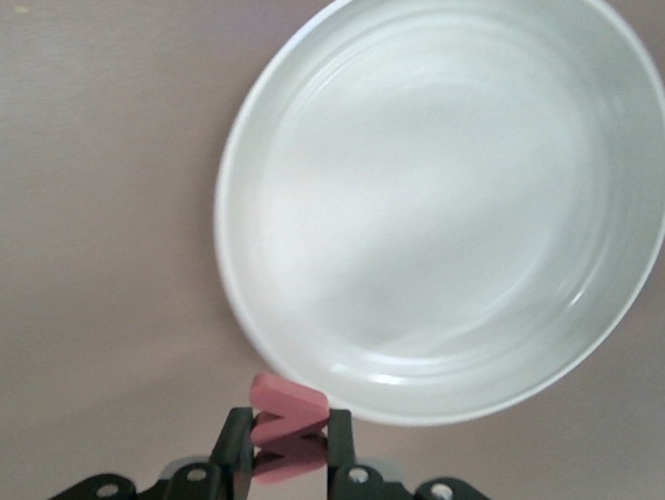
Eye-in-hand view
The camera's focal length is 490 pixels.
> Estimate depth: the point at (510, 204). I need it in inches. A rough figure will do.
9 inches.
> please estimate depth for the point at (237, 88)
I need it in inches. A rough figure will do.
8 inches.
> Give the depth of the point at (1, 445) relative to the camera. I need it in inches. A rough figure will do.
10 inches.
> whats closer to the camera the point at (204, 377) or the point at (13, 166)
The point at (13, 166).
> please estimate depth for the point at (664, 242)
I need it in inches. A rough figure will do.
10 inches.
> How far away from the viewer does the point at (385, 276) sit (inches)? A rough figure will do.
9 inches.
